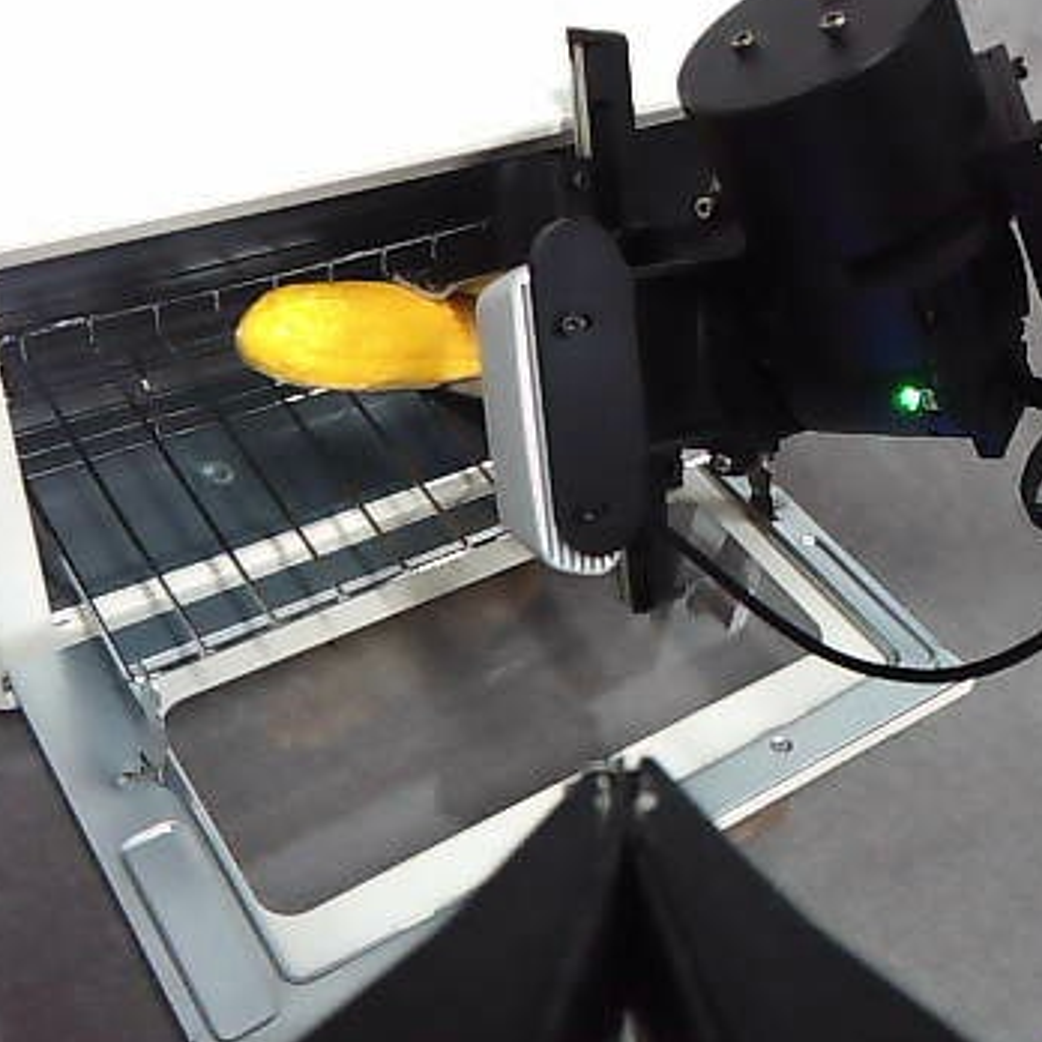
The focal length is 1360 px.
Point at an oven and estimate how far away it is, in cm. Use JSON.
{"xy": [244, 19], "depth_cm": 40.7}
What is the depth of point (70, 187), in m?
0.338
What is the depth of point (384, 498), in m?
0.490
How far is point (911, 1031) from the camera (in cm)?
8.1
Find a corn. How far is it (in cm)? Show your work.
Location: (357, 336)
Edges: (357, 279), (357, 390)
Span in pixels = 390 - 279 = 111 px
Real span: about 3.1 cm
Distance = focal length * real span / span in pixels = 1360 * 3.1 / 111 = 38.0 cm
